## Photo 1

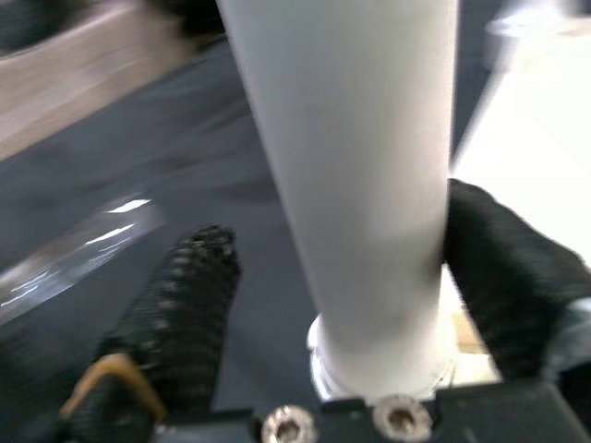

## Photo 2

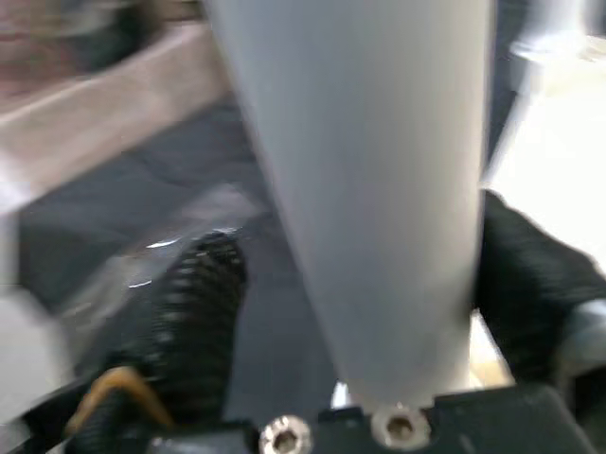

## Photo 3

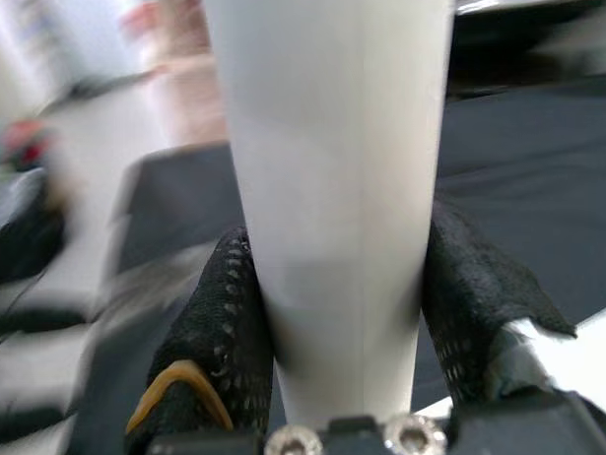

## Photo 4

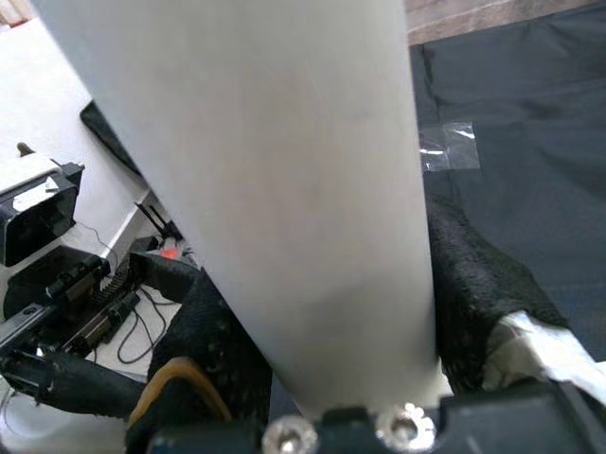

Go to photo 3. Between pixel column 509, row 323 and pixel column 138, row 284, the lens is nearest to pixel column 509, row 323.
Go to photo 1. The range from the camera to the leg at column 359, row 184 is 6.7 cm.
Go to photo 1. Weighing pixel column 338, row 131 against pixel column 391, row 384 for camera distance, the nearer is pixel column 338, row 131.
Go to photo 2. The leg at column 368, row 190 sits 6.2 cm from the camera.
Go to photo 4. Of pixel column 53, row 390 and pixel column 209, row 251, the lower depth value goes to pixel column 209, row 251.
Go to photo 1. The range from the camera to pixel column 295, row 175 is 7.0 cm.
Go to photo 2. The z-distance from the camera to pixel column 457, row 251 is 6.9 cm.
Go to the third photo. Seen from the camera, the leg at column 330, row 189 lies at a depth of 5.6 cm.
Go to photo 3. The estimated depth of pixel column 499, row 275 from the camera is 6.1 cm.
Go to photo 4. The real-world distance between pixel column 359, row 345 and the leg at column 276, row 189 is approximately 2.9 cm.
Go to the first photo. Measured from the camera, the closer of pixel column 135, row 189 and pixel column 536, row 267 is pixel column 536, row 267.
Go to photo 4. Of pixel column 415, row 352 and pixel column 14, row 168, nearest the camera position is pixel column 415, row 352.
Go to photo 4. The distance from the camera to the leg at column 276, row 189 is 5.3 cm.
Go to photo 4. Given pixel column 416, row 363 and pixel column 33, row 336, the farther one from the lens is pixel column 33, row 336.
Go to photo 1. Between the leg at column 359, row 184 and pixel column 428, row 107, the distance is 1.8 cm.
